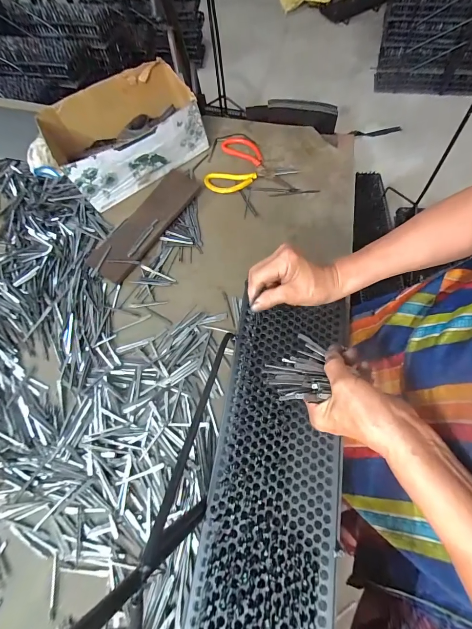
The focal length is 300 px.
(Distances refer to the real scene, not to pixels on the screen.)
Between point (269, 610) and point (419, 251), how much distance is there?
0.403 metres

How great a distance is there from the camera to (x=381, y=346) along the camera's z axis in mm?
444

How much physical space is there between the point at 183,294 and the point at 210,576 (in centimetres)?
37.4

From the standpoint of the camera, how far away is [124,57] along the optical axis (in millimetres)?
1108

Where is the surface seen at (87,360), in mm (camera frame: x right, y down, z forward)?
(-239, 71, 507)

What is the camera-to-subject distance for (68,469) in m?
0.445

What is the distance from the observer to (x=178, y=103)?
0.679m

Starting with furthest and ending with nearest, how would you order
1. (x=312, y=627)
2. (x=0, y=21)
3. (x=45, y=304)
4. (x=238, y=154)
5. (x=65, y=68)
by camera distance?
1. (x=0, y=21)
2. (x=65, y=68)
3. (x=238, y=154)
4. (x=45, y=304)
5. (x=312, y=627)

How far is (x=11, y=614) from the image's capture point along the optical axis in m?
0.402

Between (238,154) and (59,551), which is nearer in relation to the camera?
(59,551)

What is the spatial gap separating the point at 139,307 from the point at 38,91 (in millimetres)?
796

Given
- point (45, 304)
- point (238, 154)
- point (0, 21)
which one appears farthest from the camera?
point (0, 21)

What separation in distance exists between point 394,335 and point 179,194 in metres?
0.464

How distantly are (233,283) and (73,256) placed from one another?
12.38 inches

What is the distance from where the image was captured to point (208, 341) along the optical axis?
0.496 meters

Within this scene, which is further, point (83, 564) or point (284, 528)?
point (83, 564)

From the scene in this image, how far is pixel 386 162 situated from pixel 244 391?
121.9 centimetres

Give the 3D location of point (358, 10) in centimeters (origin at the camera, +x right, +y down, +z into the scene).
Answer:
(66.0, -165.0, 151.5)

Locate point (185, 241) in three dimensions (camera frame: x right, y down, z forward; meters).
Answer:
(-0.095, -0.142, 0.571)

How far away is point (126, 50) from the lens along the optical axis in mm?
1102

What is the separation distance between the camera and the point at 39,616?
1.308ft

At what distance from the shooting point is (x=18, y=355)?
0.525m

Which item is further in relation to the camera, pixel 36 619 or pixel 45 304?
pixel 45 304
